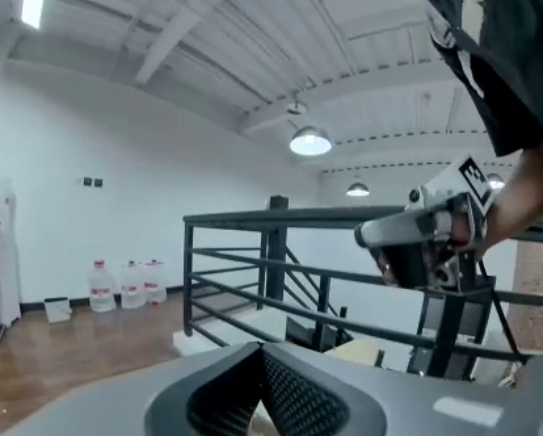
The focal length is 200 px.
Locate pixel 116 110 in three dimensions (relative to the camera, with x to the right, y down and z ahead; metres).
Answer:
(-1.703, -1.288, 1.784)

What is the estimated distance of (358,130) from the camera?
3.726 meters

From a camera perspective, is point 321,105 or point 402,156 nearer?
point 321,105

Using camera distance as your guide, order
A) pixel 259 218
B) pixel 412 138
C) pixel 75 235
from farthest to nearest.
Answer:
1. pixel 412 138
2. pixel 75 235
3. pixel 259 218

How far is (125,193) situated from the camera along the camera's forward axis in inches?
75.25

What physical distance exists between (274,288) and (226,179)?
6.184ft

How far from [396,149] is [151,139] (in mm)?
4239

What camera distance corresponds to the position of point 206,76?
2.368 m

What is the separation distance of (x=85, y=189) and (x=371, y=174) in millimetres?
6193

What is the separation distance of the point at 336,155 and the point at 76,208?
4624mm

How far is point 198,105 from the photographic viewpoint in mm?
2675

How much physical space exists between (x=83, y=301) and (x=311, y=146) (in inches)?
124.34

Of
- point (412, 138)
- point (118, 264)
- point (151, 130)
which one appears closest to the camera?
point (118, 264)

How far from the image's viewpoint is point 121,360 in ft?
2.711

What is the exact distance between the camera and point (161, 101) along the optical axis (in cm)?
222.9

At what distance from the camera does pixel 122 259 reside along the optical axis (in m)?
1.839

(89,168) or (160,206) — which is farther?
(160,206)

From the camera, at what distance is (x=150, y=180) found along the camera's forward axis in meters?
2.155

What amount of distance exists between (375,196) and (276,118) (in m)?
3.774

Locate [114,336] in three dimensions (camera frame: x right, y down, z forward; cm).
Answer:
(-118.9, 85.9, 105.8)

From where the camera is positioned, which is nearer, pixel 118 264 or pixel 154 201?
pixel 118 264

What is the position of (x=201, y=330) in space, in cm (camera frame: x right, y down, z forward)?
(-43.8, 69.3, 105.7)

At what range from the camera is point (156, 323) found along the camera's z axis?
141.2 centimetres
